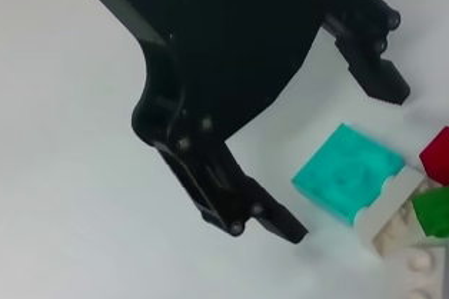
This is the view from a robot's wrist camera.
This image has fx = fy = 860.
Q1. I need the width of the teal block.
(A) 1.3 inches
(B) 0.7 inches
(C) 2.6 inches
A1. A

